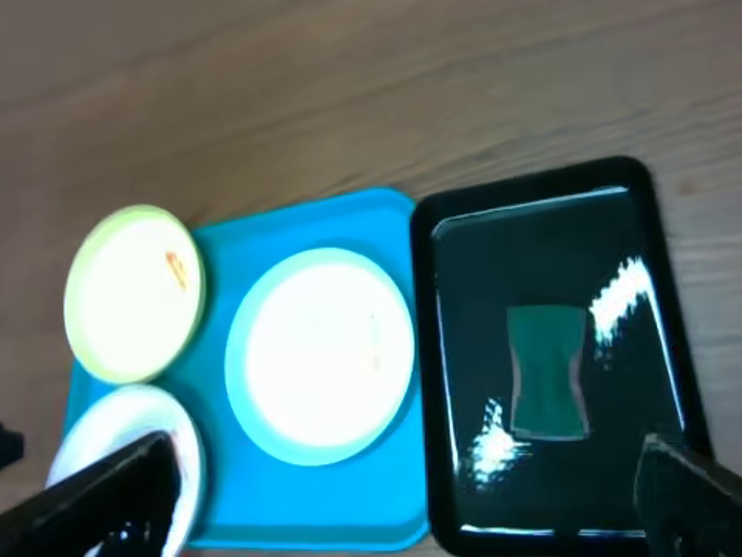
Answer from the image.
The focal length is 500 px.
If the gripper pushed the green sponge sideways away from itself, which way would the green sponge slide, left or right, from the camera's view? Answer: right
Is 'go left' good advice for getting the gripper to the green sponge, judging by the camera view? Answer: no
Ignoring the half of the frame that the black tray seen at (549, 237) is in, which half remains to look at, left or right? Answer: left
